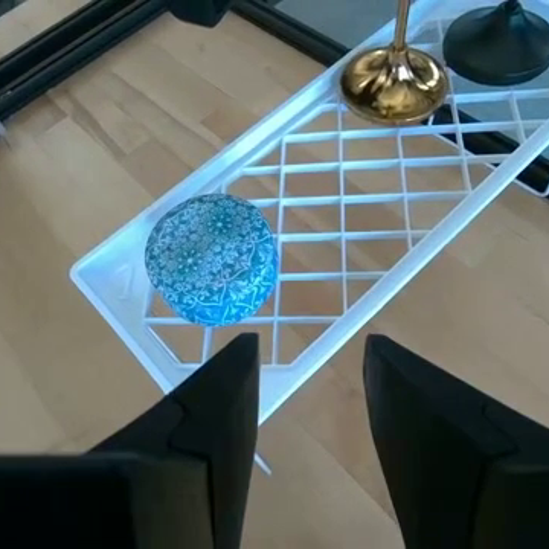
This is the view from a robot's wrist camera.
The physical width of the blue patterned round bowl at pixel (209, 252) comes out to 59 millimetres.
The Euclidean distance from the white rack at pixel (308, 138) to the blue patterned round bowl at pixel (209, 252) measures 122 millimetres.
